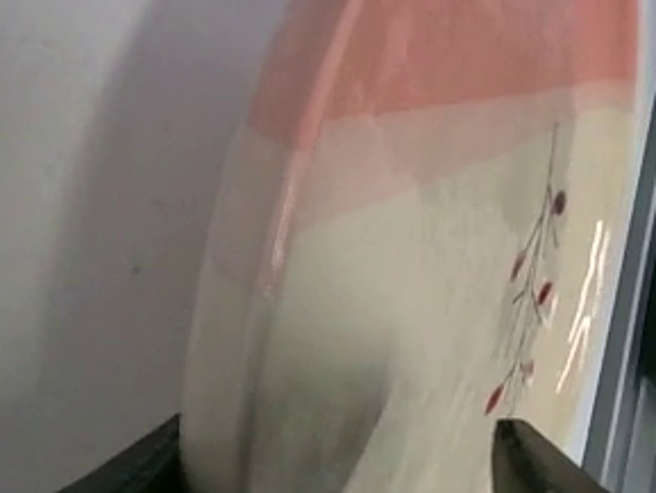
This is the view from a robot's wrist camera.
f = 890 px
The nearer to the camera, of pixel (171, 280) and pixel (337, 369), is pixel (337, 369).
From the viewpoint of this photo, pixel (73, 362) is 0.177 meters away.
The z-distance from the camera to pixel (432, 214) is 0.171 meters.
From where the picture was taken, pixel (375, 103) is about 0.144 meters away.
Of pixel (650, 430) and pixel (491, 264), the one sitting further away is pixel (650, 430).
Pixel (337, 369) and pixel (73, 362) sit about 0.059 meters from each other.
